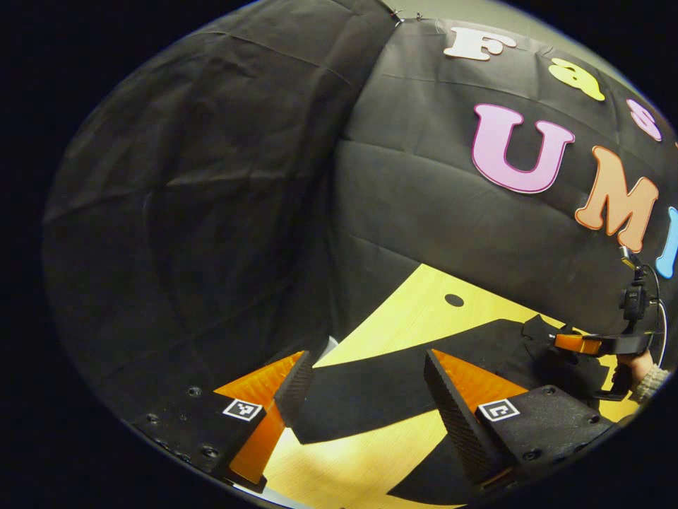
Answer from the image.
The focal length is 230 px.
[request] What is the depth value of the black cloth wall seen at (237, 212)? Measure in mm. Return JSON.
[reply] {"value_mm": 431}
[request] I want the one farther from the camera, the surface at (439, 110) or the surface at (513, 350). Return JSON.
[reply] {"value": "surface at (439, 110)"}
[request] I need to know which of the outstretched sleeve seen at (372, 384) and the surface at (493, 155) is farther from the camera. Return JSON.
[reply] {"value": "surface at (493, 155)"}
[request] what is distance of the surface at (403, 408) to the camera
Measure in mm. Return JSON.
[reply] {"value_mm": 215}
